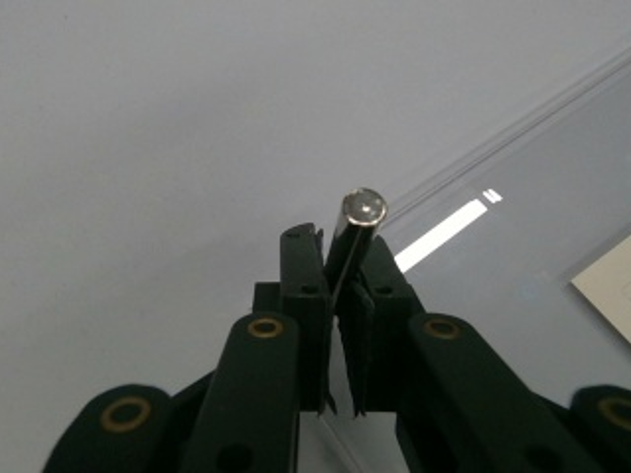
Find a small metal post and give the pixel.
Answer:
(357,231)

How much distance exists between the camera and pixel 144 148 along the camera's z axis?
0.155 metres

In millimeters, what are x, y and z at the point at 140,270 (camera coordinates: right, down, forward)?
(-54, 11, 128)

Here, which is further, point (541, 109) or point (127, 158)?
point (541, 109)

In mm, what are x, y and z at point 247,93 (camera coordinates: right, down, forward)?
(-30, -62, 185)

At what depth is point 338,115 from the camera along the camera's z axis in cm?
19.0

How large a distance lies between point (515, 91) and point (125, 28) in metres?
0.197

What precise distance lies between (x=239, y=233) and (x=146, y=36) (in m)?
0.116

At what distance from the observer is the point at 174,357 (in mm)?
116

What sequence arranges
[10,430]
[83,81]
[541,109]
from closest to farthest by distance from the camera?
1. [10,430]
2. [83,81]
3. [541,109]

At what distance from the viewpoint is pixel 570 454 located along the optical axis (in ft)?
0.178

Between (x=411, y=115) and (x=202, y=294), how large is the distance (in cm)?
12.9

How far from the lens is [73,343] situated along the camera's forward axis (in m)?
0.112

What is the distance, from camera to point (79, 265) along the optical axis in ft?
0.410

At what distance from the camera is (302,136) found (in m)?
0.177

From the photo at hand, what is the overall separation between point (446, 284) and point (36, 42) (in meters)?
0.198

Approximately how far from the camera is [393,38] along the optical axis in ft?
0.773

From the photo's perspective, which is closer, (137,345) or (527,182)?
(137,345)
